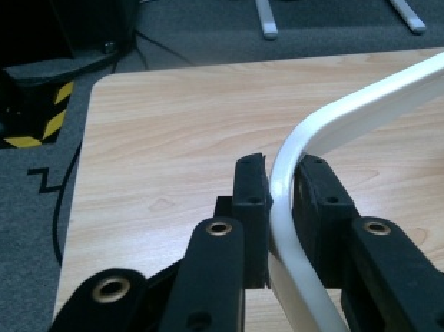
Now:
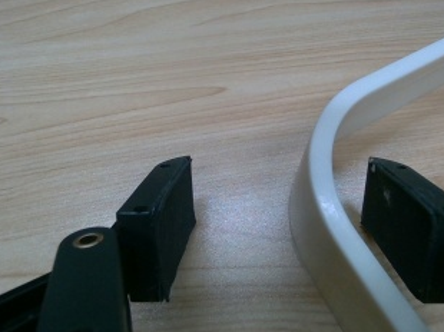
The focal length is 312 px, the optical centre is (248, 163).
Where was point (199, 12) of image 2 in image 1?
[259, 139]
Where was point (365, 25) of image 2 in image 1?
[346, 149]
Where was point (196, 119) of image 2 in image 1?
hidden
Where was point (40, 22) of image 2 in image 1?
[175, 144]
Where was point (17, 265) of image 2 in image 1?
hidden
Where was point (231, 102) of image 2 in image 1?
hidden
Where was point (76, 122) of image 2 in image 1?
[208, 205]
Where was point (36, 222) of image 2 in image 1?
hidden
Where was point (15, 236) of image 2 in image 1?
hidden
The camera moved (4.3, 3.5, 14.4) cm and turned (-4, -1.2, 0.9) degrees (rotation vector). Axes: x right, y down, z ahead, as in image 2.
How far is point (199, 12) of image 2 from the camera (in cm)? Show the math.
Match in image 1: (259, 139)
Lens distortion: small
With the camera's turn undone = (259, 139) rotated by (4, 1.2, -0.9) degrees = (265, 117)
Parallax in y = 117 - 12 = 105 px
Pixels from centre = 117 - 163 = -46 px
Depth = (focal length * move down - pixels from centre * move ahead) / parallax = (312 * 3.5 - (-46) * 14.4) / 105 = (1092 - (-662.4)) / 105 = 1754.4 / 105 = 16.7 cm
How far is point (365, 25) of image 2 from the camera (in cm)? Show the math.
Match in image 1: (346, 149)
Lens distortion: small
With the camera's turn undone = (346, 149) rotated by (4, 1.2, -0.9) degrees = (353, 125)
Parallax in y = 125 - 25 = 100 px
Pixels from centre = 125 - 163 = -38 px
Depth = (focal length * move down - pixels from centre * move ahead) / parallax = (312 * 3.5 - (-38) * 14.4) / 100 = (1092 - (-547.2)) / 100 = 1639.2 / 100 = 16.4 cm
